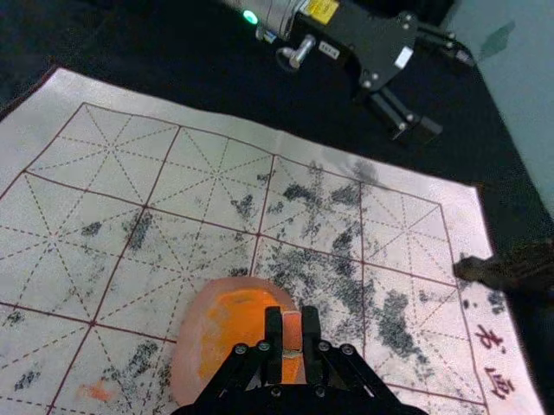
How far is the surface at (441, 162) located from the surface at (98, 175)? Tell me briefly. I'd say 38.6 centimeters.
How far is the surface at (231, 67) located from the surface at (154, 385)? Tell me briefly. I'd say 35.8 centimeters.
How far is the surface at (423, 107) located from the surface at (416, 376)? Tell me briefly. I'd say 37.5 centimeters.
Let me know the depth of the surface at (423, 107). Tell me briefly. It's about 49.2 centimeters away.
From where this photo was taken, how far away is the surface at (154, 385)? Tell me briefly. Approximately 21.6 centimeters.
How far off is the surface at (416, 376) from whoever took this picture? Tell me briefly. Looks like 26.1 centimeters.
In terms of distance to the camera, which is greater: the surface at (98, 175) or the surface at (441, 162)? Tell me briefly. The surface at (441, 162) is farther.
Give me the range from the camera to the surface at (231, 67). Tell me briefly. That's 42.5 centimeters.
